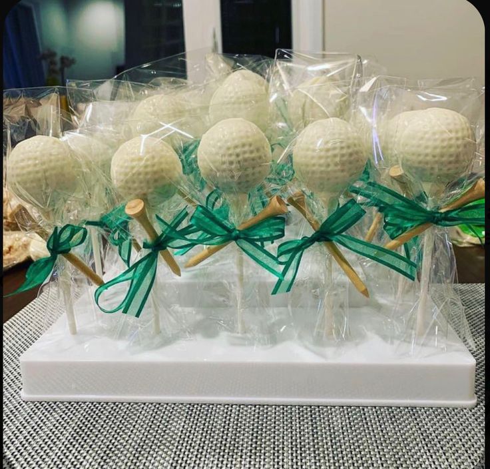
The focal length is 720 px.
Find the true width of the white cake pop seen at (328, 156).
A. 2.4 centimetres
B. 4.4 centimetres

B

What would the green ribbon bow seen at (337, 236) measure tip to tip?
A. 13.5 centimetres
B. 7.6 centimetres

B

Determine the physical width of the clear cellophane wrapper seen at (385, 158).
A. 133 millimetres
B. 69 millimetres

B

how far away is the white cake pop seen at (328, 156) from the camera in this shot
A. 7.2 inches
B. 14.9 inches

B

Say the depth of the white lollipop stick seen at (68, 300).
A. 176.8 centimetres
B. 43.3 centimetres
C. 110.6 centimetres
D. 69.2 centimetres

B

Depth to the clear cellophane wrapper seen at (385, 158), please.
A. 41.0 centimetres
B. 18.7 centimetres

A

